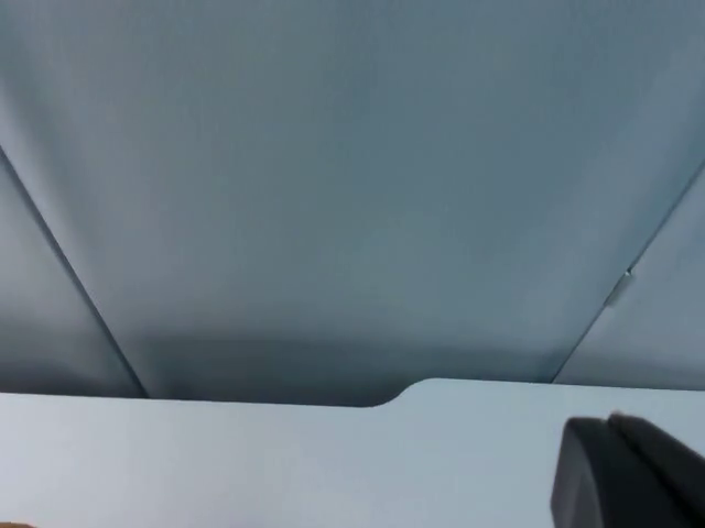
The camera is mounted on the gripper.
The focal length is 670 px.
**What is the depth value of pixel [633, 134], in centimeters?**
37.0

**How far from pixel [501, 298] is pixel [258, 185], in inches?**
8.3

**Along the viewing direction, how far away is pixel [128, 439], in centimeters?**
53.7

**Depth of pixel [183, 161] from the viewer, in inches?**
15.9

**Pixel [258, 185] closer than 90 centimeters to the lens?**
yes

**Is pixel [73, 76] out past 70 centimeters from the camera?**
no

